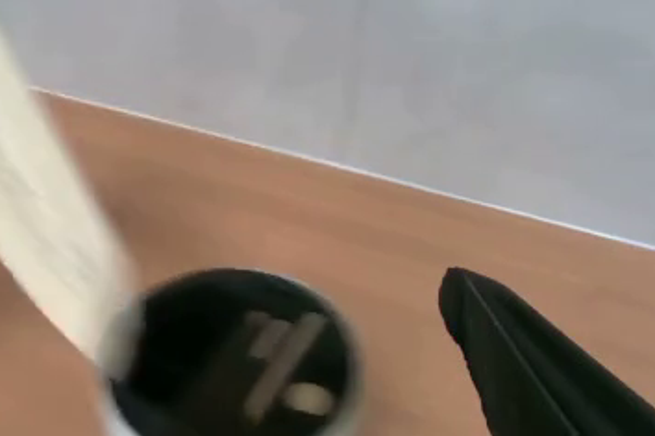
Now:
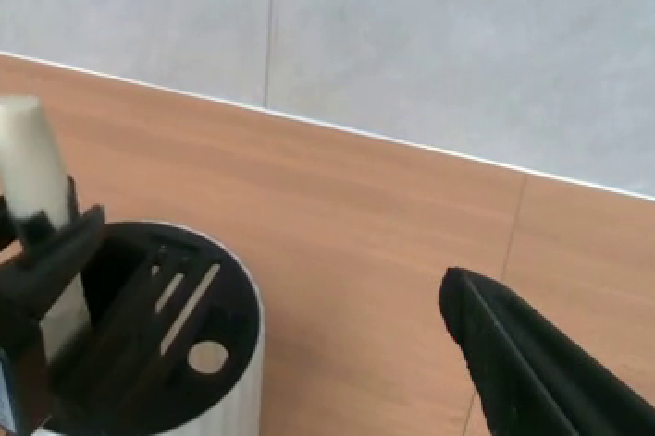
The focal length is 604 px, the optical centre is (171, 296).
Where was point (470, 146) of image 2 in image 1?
[544, 208]
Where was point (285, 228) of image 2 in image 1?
[357, 279]
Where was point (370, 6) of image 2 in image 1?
[448, 71]
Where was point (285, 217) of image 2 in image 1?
[357, 268]
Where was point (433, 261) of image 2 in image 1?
hidden
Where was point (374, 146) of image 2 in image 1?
[446, 204]
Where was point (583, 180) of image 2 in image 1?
out of view
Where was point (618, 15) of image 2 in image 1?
out of view
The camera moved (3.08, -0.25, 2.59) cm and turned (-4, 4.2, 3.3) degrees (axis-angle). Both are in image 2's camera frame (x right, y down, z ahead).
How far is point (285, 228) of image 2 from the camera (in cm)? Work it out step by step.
Match in image 1: (357, 279)
Lens distortion: small
Without the rotation = (357, 279) rotated by (4, -4.2, -3.3) degrees = (308, 228)
Shift in x = 308 - 285 = 23 px
Pixels from centre = 308 - 171 = 137 px
Depth = (focal length * move right - pixels from centre * move ahead) / shift = (604 * 3.08 - 137 * 2.59) / 23 = (1860.32 - 354.83) / 23 = 1505.49 / 23 = 65.5 cm
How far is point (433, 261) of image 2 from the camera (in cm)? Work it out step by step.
Match in image 1: hidden, so can't triangulate
Depth by eye: about 61.0 cm
